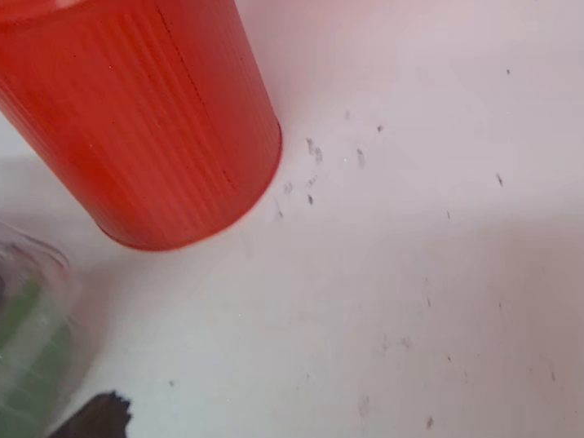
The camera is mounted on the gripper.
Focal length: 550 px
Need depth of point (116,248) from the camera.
Looks like 31.1 centimetres.
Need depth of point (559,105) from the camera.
Looks like 28.8 centimetres.
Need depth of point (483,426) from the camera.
Looks like 22.1 centimetres.
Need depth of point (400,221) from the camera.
Looks like 27.6 centimetres.
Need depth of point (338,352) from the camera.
Looks like 25.2 centimetres.
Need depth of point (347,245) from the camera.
Looks like 27.7 centimetres.
